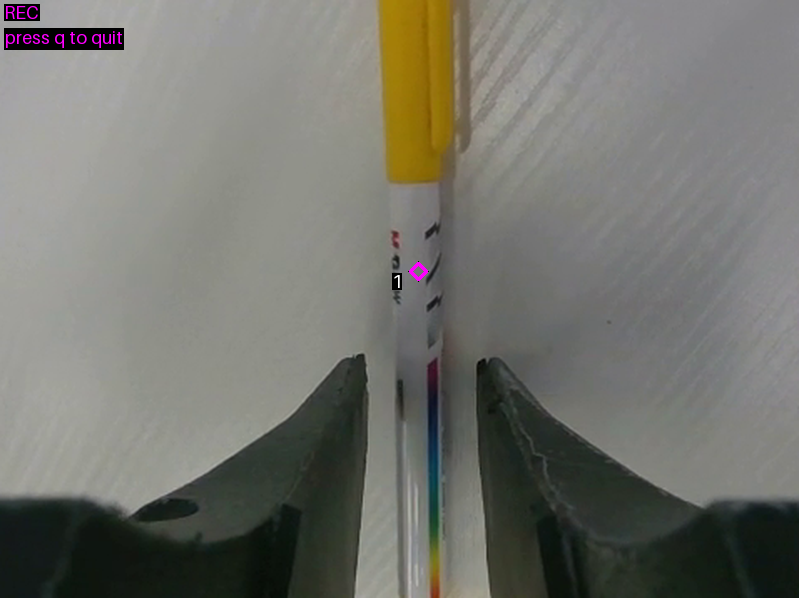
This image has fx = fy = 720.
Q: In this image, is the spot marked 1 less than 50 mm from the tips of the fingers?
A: yes
